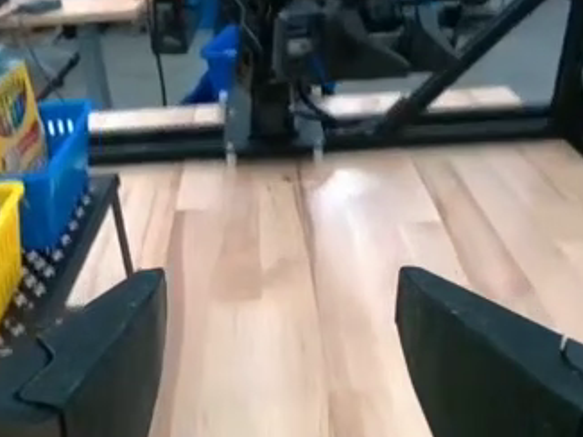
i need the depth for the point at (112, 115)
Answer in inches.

Estimated at 33.9 in.

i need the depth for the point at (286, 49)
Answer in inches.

Estimated at 19.1 in.

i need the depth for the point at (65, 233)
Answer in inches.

Estimated at 14.2 in.

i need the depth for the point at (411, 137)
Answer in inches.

Estimated at 29.5 in.

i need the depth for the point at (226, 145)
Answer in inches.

Estimated at 28.6 in.

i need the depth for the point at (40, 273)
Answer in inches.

Estimated at 12.9 in.

